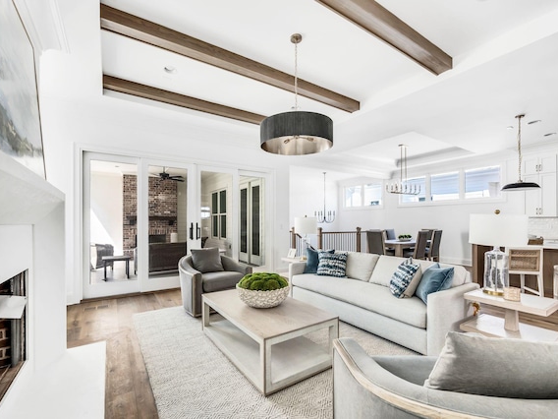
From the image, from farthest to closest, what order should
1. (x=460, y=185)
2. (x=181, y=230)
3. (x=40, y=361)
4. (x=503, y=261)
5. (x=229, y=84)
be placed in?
(x=460, y=185), (x=181, y=230), (x=229, y=84), (x=503, y=261), (x=40, y=361)

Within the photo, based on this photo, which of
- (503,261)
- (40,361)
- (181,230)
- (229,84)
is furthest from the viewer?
(181,230)

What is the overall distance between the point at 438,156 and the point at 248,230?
5.08m

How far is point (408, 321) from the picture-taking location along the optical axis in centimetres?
253

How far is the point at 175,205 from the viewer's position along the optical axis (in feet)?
15.7

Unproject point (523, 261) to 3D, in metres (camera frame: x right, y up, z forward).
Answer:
(3.35, -0.71, 4.04)

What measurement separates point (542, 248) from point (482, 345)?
4398 mm

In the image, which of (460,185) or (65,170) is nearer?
(65,170)

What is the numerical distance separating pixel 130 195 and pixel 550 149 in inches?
300

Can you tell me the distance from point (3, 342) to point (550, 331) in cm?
383

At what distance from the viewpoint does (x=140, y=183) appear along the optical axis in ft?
14.5

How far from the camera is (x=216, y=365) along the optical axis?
232 cm

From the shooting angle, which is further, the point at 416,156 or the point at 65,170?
the point at 416,156

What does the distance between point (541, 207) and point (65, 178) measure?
818 cm

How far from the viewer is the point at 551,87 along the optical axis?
3231 millimetres

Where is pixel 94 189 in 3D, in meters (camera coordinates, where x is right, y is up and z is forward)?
(-2.68, 0.29, 4.10)

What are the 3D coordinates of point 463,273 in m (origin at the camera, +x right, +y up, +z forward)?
(1.74, -0.61, 2.77)

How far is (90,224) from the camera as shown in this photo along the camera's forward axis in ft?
13.2

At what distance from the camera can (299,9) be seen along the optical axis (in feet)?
7.48

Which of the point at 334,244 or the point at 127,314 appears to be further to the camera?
the point at 334,244

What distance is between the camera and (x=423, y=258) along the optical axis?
635 centimetres

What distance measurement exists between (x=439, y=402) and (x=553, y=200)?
6.60 metres

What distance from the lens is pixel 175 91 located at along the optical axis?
3728mm
